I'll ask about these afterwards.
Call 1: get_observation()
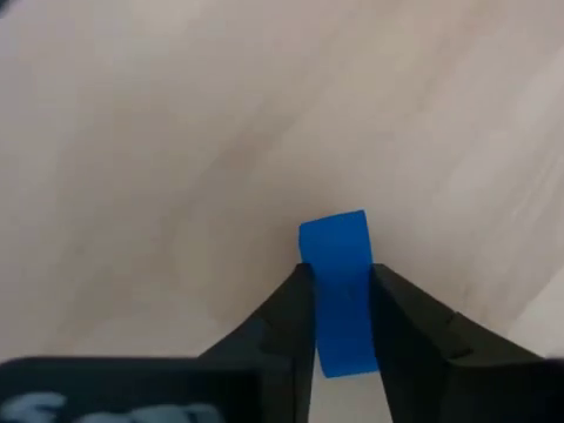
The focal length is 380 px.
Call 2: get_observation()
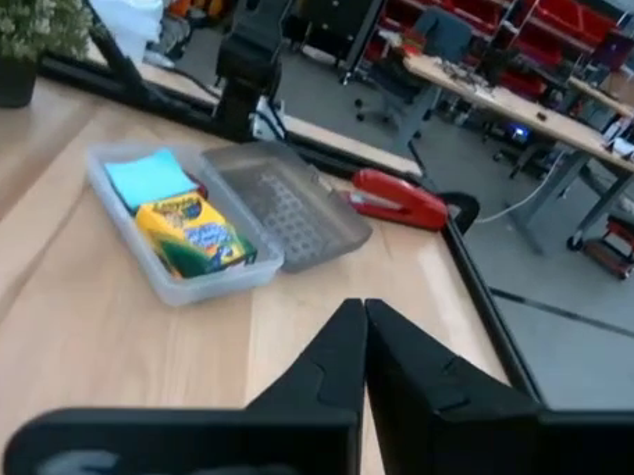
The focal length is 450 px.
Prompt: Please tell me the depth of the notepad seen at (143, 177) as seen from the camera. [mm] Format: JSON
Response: {"answer_mm": 475}

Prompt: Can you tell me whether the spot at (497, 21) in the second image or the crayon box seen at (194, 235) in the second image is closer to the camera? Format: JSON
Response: {"answer": "crayon box seen at (194, 235) in the second image"}

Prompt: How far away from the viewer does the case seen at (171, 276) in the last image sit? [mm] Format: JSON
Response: {"answer_mm": 374}

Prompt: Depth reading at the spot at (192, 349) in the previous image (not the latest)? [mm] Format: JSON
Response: {"answer_mm": 118}

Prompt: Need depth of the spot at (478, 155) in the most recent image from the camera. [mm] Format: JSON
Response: {"answer_mm": 4203}

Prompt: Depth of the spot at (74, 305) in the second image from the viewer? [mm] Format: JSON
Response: {"answer_mm": 358}

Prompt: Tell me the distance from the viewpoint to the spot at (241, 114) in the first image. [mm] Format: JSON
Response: {"answer_mm": 118}

